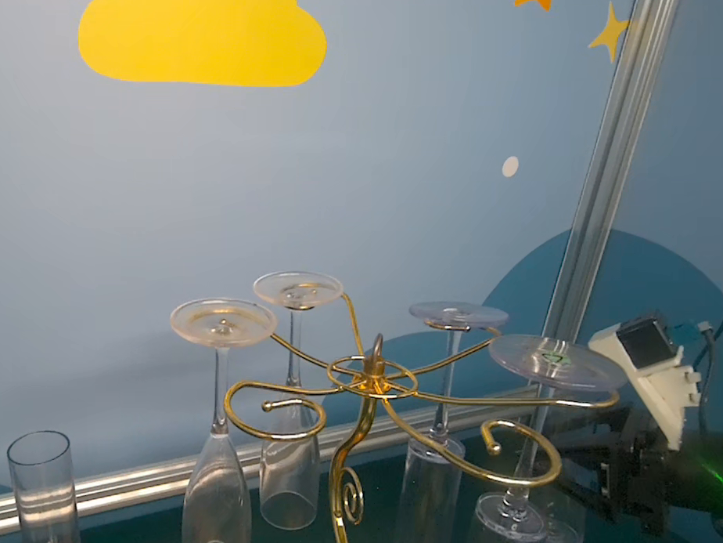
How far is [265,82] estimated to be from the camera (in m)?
0.549

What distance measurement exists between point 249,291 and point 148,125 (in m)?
0.209

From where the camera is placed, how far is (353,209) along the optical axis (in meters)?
0.656

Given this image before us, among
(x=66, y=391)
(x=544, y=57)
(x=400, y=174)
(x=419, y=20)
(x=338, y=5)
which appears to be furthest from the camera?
(x=544, y=57)

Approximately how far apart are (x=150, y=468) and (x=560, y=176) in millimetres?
652

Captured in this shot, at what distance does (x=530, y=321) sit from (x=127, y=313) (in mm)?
618

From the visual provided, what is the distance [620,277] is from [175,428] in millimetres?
635

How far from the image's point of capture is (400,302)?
748 millimetres

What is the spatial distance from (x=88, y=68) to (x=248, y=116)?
163 millimetres

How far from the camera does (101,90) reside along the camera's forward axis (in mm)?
457

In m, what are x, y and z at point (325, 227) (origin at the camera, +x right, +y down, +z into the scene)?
(-0.047, -0.045, 0.643)

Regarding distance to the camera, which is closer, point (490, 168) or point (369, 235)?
point (369, 235)

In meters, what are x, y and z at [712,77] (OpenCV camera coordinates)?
(0.375, -0.197, 0.771)

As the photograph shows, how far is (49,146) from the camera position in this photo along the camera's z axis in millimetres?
441

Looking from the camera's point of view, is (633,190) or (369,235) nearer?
(369,235)

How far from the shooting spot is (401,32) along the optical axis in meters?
0.623

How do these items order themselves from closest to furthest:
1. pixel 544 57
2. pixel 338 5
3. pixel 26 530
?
pixel 26 530, pixel 338 5, pixel 544 57

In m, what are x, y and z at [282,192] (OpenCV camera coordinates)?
(-0.092, -0.079, 0.596)

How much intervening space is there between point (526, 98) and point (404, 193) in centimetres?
18.5

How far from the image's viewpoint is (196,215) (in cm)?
54.5

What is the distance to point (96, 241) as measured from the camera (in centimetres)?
48.9

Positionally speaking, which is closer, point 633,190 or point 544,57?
point 544,57

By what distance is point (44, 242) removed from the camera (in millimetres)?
457
